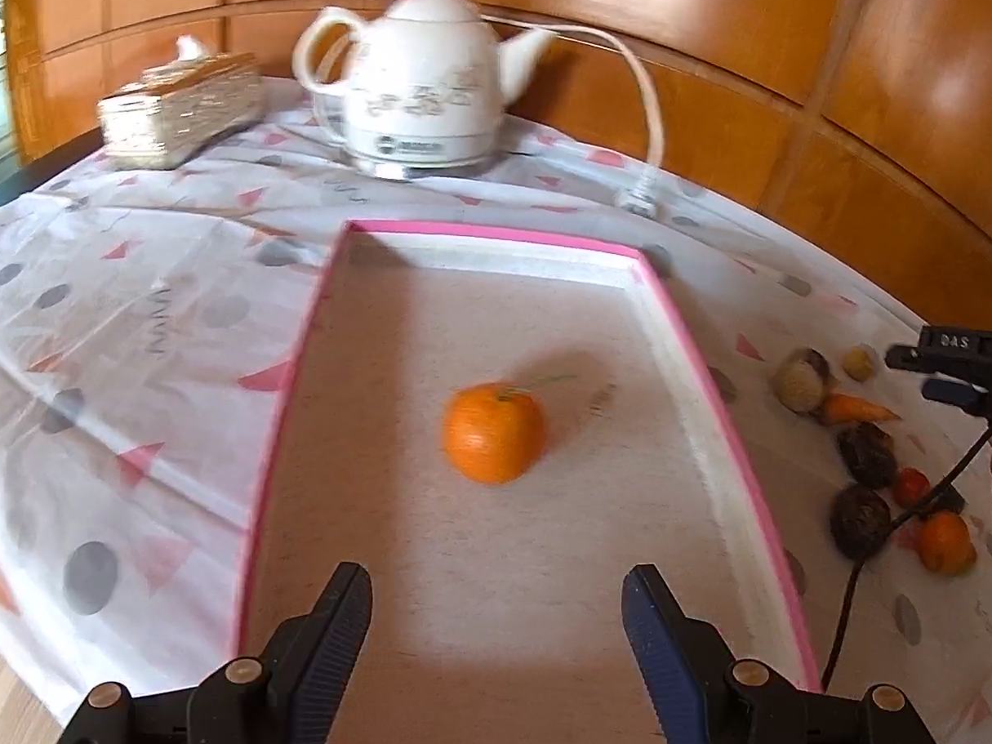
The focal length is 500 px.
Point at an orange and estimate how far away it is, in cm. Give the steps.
Location: (491, 421)
Endpoints: (442, 433), (544, 433)
Apparent size = 544 − 442 = 102 px
Actual size ≈ 3.7 cm
Distance = focal length × actual size ÷ apparent size = 500 × 3.7 ÷ 102 = 18.1 cm
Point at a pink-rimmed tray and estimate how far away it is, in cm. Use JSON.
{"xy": [496, 712], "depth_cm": 13.9}
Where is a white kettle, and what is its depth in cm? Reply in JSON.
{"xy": [424, 93], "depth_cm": 31.7}
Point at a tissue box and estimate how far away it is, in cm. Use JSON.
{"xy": [183, 104], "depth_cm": 33.5}
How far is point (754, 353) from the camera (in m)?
0.295
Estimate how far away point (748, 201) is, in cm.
41.7
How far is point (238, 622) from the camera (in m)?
0.116
